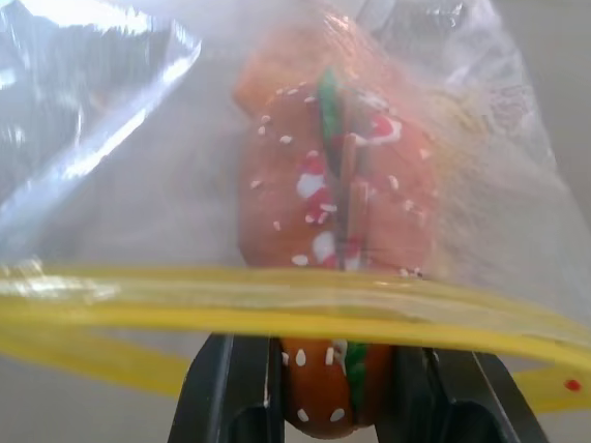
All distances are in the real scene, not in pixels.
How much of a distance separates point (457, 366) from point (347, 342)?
1.8cm

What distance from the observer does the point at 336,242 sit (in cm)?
6.8

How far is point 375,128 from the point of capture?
0.263ft

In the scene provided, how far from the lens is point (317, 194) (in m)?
0.07

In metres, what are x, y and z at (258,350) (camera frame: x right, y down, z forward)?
(-0.006, 0.021, 0.064)

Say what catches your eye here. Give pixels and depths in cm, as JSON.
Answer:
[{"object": "orange snack", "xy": [335, 390], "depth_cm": 6.6}]

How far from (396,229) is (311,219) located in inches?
0.58

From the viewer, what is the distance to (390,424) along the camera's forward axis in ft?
0.23

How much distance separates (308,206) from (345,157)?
0.01 metres

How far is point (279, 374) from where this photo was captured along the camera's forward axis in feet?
0.21

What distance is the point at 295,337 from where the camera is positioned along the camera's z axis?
66 millimetres

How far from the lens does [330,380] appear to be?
0.215 feet

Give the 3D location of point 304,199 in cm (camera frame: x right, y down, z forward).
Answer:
(0.2, -0.4, 7.0)

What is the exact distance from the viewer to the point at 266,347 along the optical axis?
0.07 meters
